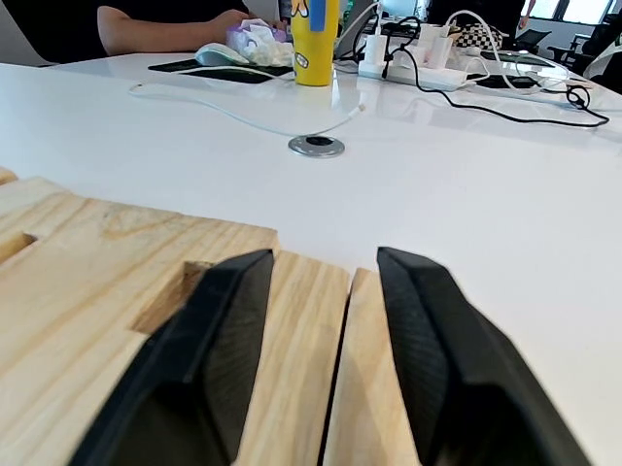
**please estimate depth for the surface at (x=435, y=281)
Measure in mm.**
It's 70 millimeters away.

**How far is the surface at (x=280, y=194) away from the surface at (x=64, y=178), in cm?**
It's about 16 centimeters.

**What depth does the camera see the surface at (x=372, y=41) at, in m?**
The camera is 0.63 meters from the surface at (x=372, y=41).

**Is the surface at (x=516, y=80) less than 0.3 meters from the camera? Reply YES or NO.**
NO

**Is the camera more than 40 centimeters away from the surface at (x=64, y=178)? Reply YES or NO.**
NO

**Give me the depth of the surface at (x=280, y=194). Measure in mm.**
224 millimeters, roughly.

